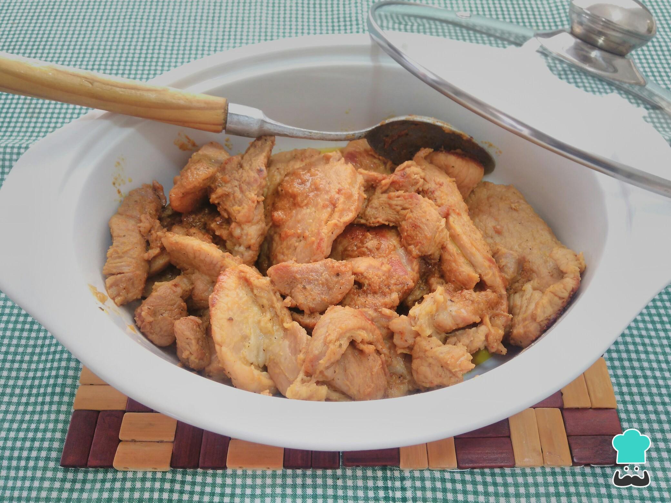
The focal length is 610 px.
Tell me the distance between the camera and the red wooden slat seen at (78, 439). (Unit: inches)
10.9 inches
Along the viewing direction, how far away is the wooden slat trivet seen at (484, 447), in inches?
10.8 inches
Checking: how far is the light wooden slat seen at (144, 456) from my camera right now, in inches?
10.7 inches
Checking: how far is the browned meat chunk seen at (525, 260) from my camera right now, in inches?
11.6 inches
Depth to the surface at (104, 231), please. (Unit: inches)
11.0 inches
